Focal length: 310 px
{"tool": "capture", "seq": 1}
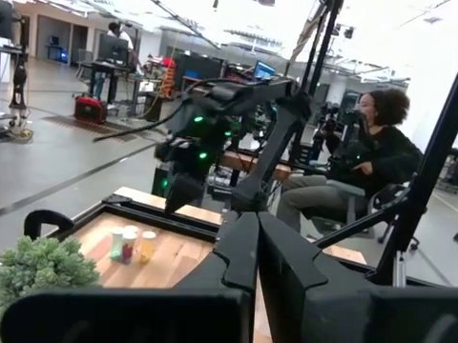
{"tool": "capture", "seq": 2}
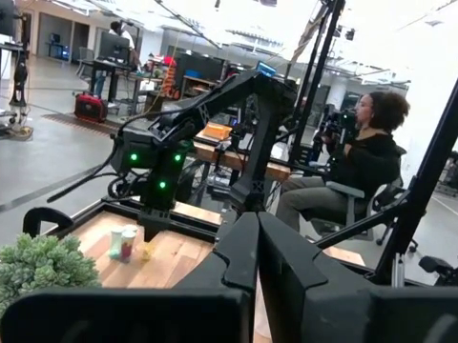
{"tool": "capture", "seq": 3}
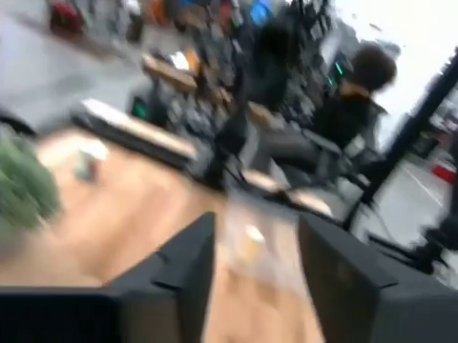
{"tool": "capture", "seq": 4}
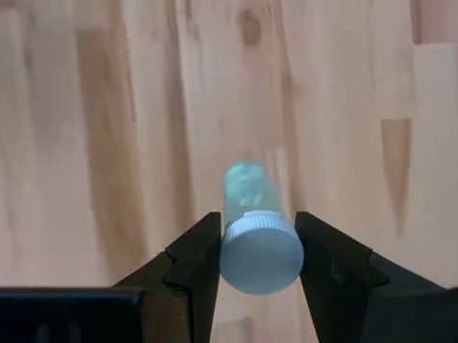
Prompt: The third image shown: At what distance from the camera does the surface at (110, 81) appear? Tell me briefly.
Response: Around 362 cm.

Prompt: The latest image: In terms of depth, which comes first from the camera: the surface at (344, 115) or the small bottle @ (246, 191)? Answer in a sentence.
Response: The small bottle @ (246, 191) is nearer the lens.

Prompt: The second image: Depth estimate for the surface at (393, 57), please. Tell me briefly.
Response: Maybe 436 cm.

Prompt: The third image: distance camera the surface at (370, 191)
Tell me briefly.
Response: Somewhere near 71 cm.

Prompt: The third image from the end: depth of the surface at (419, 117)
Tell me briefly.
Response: Somewhere near 423 cm.

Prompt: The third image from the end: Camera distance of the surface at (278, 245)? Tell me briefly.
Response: Roughly 8 cm.

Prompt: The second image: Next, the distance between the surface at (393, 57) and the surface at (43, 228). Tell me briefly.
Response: Roughly 492 cm.

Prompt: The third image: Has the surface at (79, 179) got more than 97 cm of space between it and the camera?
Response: No

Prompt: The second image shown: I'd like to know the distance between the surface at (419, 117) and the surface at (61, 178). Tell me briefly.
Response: Approximately 448 cm.

